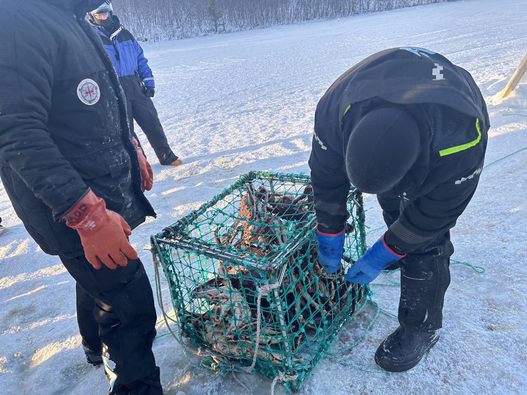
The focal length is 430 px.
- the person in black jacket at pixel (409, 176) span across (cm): 55
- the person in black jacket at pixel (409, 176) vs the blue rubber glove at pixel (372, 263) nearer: person in black jacket
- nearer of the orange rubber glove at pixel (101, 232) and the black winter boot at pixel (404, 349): orange rubber glove
